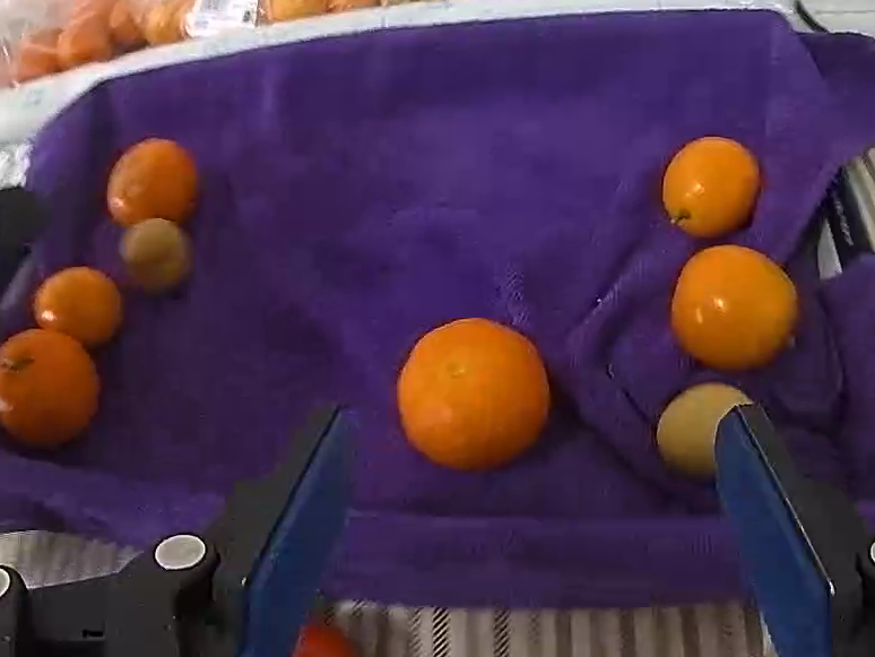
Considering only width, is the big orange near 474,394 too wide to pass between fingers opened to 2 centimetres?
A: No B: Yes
B
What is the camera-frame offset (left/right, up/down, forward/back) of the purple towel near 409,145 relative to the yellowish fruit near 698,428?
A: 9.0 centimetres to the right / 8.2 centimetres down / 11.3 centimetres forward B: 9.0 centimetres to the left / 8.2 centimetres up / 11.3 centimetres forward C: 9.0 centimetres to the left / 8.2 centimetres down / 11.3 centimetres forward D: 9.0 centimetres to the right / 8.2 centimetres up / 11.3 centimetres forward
B
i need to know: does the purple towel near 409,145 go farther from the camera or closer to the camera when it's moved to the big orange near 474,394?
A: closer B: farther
A
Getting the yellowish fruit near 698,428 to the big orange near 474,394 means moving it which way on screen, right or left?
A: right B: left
B
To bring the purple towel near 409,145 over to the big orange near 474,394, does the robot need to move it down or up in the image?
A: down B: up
A
